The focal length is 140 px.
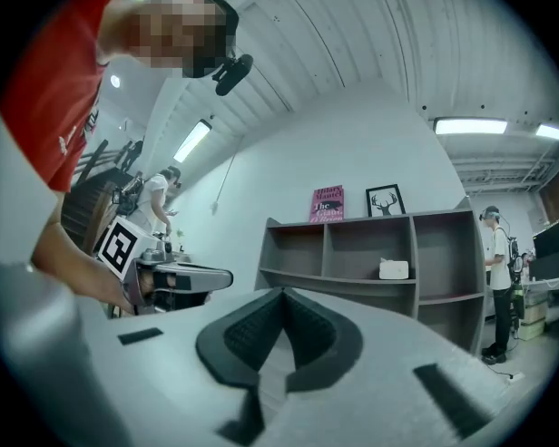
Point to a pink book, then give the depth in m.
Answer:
(328, 202), 0.641 m

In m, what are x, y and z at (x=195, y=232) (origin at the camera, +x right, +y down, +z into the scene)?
(-1.073, 0.118, 1.600)

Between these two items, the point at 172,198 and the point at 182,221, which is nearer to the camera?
the point at 182,221

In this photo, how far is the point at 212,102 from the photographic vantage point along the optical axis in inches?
56.05

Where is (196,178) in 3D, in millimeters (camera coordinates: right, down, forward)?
(-1817, -985, 2657)

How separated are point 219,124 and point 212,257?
197.8 cm

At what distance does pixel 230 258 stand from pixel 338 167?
3.226 feet

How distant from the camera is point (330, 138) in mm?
856

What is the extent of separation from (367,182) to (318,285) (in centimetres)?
55.1

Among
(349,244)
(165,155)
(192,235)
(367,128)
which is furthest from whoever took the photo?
(165,155)

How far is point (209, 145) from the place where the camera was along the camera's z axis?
85.68 inches

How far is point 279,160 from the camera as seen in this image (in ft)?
3.64

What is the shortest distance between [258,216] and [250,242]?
0.20 metres

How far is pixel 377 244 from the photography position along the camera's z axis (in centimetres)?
48.8

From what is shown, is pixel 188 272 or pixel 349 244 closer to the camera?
pixel 188 272

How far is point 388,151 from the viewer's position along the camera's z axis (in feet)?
1.87

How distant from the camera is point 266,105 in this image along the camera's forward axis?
4.851 ft

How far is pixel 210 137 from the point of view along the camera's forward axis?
2.00 meters
